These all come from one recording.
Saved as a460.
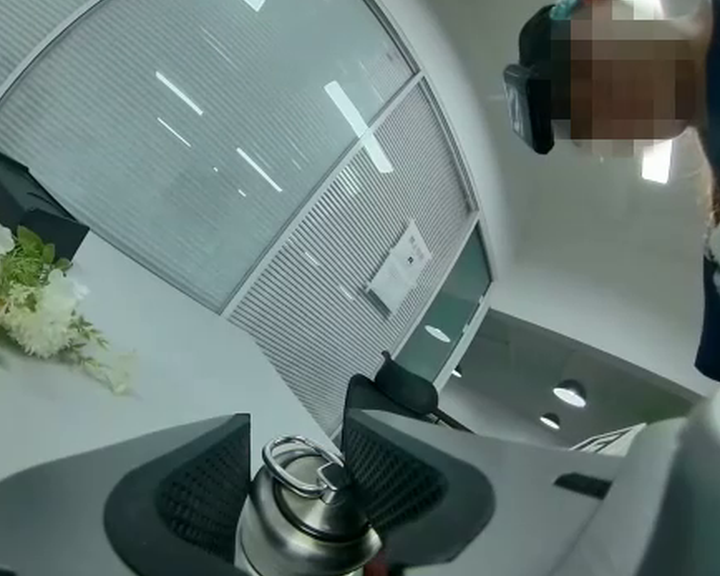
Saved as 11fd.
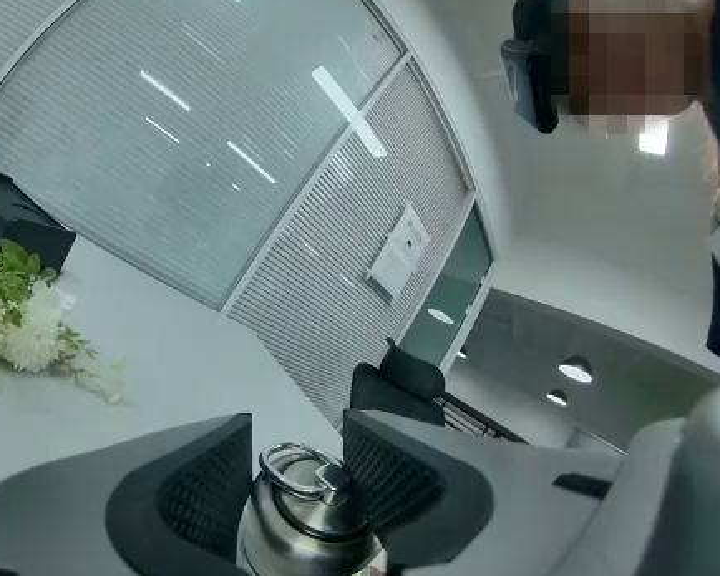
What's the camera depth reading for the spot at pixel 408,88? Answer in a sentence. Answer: Judging by eye, the spot at pixel 408,88 is 3.9 ft from the camera.
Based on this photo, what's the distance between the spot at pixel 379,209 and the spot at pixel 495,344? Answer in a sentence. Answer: The Euclidean distance from the spot at pixel 379,209 to the spot at pixel 495,344 measures 12.2 ft.
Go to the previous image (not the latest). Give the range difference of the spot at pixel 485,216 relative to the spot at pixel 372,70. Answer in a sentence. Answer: Compared with the spot at pixel 372,70, the spot at pixel 485,216 is farther from the lens by 3.1 ft.
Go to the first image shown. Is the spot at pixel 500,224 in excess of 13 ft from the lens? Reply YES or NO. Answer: NO
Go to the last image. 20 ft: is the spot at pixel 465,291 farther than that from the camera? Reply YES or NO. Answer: NO
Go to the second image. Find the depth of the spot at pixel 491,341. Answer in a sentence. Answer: Along the camera's viewing axis, the spot at pixel 491,341 is 13.3 ft out.
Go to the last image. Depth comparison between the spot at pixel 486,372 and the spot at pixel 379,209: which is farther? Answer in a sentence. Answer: Comparing the spot at pixel 379,209 and the spot at pixel 486,372, the more distant object is the spot at pixel 486,372.
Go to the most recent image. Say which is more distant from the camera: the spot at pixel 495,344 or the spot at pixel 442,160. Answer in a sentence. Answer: As for the spot at pixel 495,344 and the spot at pixel 442,160, the farther away is the spot at pixel 495,344.
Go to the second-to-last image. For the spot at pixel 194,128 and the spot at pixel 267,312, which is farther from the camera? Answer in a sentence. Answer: From the camera's viewpoint, the farther of the spot at pixel 194,128 and the spot at pixel 267,312 is the spot at pixel 267,312.
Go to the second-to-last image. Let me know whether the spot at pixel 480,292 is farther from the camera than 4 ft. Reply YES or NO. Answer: YES
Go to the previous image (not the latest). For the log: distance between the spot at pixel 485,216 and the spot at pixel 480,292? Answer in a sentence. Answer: The estimated distance from the spot at pixel 480,292 to the spot at pixel 485,216 is 2.5 ft.
